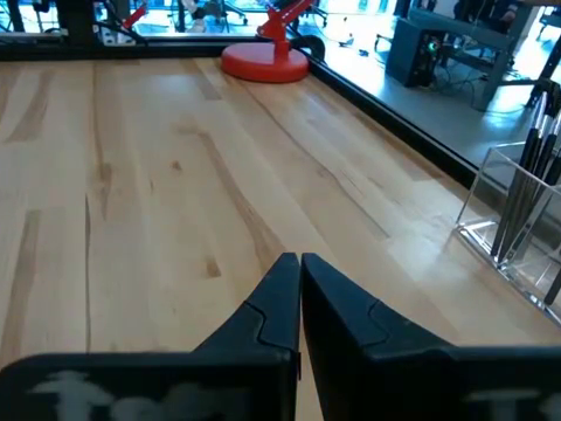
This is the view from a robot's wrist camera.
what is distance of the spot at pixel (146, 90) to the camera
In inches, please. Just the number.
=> 20.6
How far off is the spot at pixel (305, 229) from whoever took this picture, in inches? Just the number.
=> 12.4
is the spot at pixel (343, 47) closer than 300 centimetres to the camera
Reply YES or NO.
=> NO
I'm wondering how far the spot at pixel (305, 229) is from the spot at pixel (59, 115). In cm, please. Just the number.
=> 33.2
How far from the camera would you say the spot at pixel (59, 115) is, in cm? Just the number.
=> 43.6
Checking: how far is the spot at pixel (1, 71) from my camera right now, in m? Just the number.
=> 0.524
